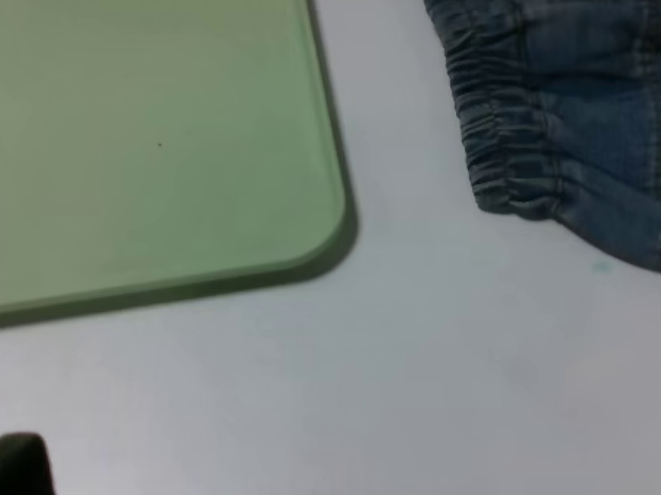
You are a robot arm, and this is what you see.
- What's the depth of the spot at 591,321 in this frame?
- 385 millimeters.
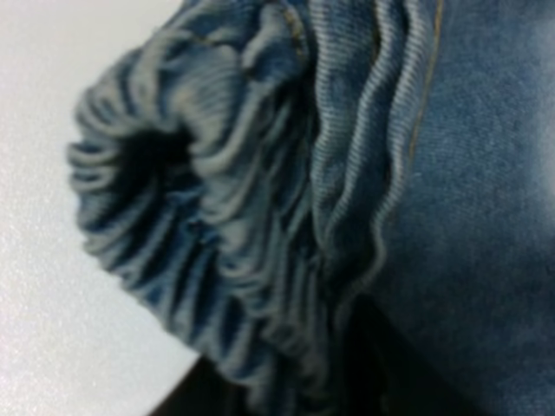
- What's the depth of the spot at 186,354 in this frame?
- 128 millimeters.
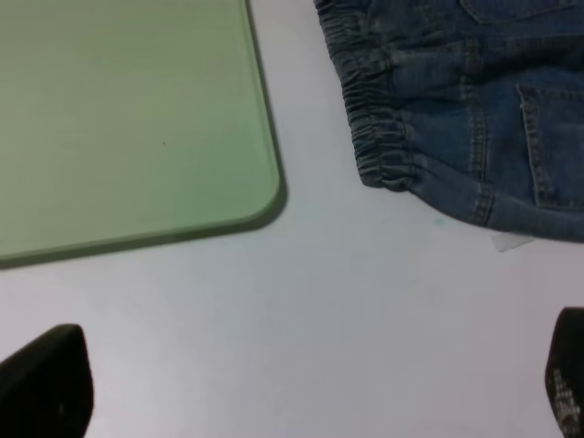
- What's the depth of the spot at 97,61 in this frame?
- 483 millimeters.
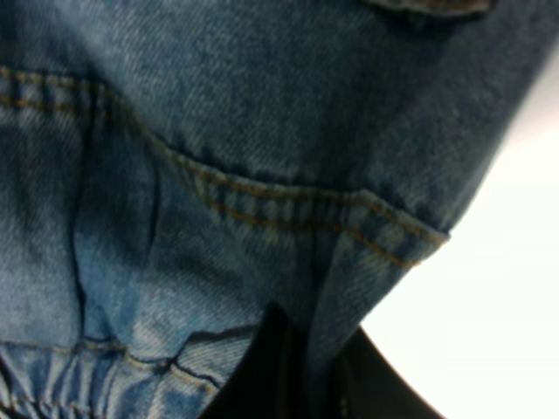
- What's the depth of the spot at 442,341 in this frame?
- 184 millimeters.
